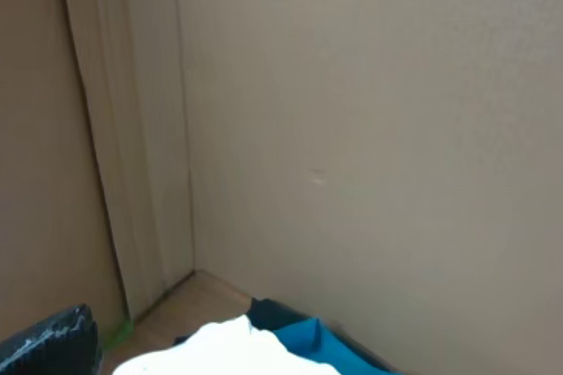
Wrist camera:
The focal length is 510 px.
Input: Horizontal and vertical move so the jaws point at the white fabric at (230,372) (cm)?
Output: 10.4 cm to the left / 30.3 cm down.
Input: How far to go forward till I'm level with the white fabric at (230,372) (cm)?
Output: ~24.5 cm.
